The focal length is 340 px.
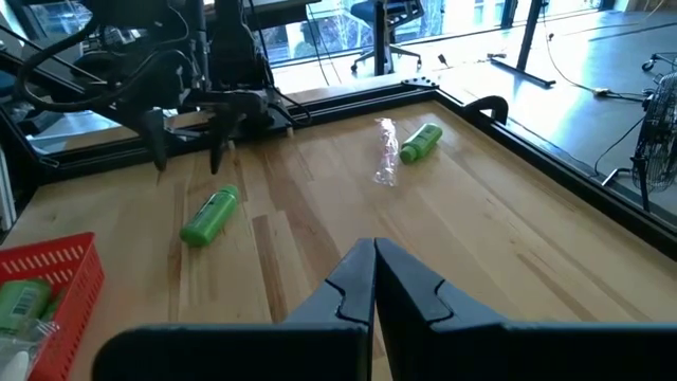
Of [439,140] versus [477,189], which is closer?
[477,189]

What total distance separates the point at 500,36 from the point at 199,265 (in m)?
4.32

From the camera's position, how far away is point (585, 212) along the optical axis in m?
0.42

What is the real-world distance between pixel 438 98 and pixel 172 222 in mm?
539

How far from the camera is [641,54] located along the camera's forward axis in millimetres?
3235

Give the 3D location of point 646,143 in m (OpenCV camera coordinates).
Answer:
(1.315, -0.204, 1.479)

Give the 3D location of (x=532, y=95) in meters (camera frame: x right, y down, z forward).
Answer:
(1.500, -0.756, 2.729)

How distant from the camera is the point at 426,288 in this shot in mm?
71

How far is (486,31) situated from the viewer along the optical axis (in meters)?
3.87

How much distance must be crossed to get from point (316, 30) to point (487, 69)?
1720 mm

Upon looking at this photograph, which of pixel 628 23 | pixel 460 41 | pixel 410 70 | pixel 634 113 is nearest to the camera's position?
pixel 634 113

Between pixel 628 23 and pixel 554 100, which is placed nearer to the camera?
pixel 554 100

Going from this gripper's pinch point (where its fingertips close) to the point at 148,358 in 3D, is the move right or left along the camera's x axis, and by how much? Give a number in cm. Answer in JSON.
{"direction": "left", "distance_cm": 3.0}

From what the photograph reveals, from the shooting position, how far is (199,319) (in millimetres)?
336

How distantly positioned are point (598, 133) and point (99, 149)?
8.570 feet

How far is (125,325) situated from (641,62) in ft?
13.72

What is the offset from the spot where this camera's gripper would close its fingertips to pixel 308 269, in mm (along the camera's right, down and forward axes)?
(-51, 69, 269)

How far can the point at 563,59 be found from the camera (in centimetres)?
325.1

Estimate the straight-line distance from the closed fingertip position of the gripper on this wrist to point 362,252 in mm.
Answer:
18

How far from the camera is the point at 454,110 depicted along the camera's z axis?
2.163 feet

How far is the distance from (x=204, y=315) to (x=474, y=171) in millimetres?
398

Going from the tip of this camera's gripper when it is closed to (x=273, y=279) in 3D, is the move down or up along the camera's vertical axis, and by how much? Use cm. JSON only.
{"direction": "down", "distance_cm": 7.8}

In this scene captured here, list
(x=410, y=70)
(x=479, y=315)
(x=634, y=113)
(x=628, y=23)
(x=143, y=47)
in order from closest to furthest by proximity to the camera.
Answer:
(x=479, y=315), (x=143, y=47), (x=634, y=113), (x=410, y=70), (x=628, y=23)

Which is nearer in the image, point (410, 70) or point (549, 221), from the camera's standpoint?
point (549, 221)

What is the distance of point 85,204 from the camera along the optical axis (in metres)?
0.50

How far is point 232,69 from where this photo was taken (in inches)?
21.77

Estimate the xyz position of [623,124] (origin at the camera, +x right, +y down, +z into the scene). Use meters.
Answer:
(1.850, -0.437, 2.256)
